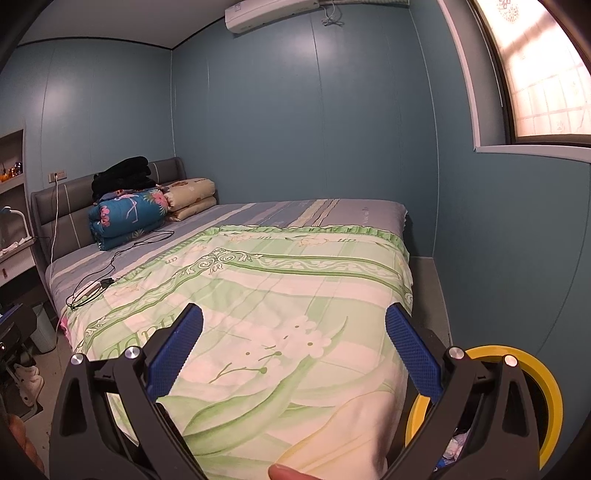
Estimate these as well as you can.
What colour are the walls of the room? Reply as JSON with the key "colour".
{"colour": "blue"}
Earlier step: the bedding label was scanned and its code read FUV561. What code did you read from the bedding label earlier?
FUV561
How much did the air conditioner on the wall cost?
Can't tell from the photo.
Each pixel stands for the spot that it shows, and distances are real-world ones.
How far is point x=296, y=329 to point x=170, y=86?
About 308.6 cm
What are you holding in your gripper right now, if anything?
Nothing, the jaws are open.
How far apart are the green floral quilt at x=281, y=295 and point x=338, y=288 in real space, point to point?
About 14.1 cm
